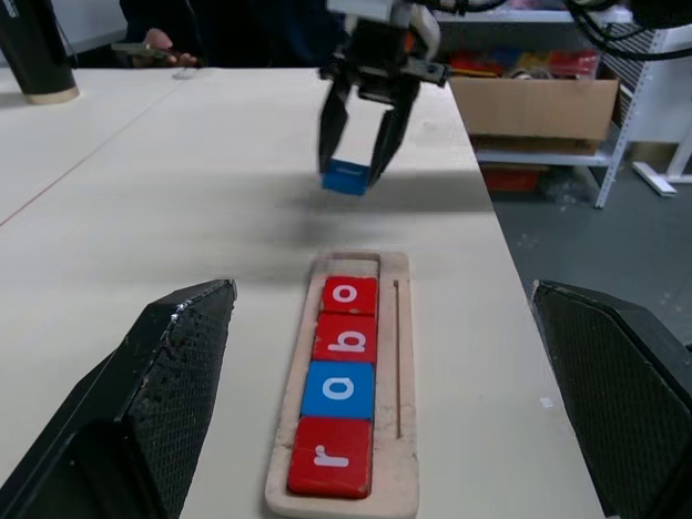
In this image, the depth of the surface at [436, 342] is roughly 0.239 m.
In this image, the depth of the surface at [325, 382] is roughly 0.204 m.
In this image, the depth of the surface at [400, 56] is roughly 0.276 m.
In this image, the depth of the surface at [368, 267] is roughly 0.286 m.
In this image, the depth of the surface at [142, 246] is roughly 0.313 m.
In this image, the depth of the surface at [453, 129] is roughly 0.495 m.
